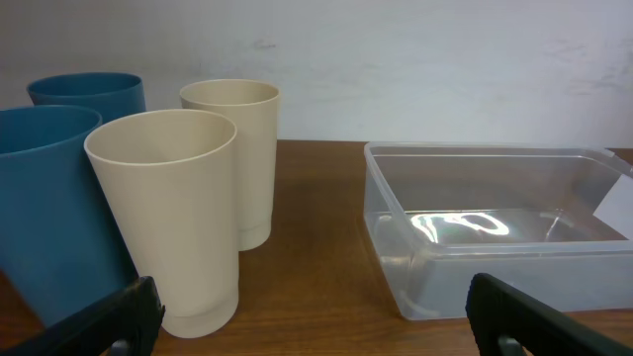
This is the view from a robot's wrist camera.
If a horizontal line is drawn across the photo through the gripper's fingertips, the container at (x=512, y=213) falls above it.
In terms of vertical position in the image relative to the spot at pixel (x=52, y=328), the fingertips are further up.
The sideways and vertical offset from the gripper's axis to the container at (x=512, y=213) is 0.27 meters to the right and 0.17 meters down.
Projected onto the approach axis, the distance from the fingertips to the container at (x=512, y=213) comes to 0.31 meters.
